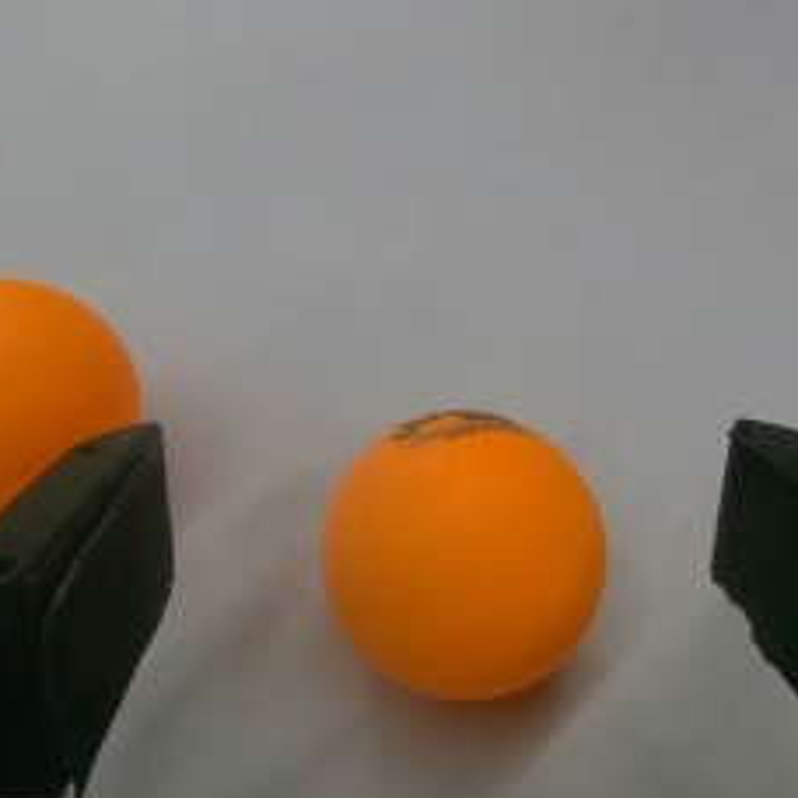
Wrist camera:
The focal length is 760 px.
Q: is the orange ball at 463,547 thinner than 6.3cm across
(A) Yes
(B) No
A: (A)
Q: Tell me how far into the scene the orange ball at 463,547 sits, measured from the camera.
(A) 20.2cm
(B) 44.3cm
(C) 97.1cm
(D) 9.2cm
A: (D)
